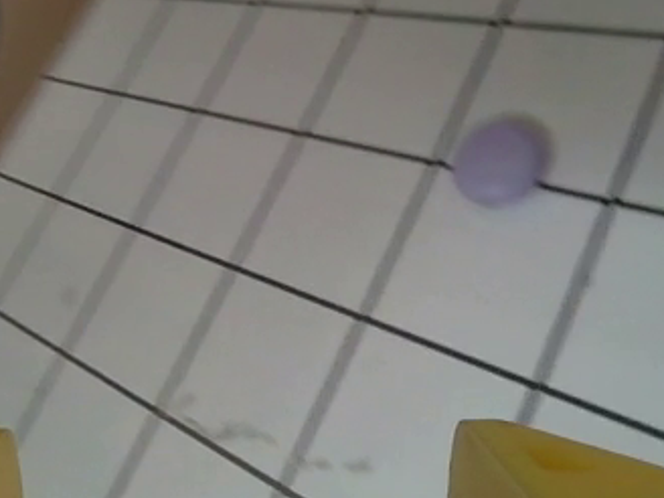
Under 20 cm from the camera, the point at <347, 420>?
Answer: no
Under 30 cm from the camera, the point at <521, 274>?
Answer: no
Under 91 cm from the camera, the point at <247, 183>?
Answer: yes
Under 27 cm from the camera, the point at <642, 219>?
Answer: no
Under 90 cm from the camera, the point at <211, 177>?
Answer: yes
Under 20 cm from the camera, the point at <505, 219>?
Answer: no
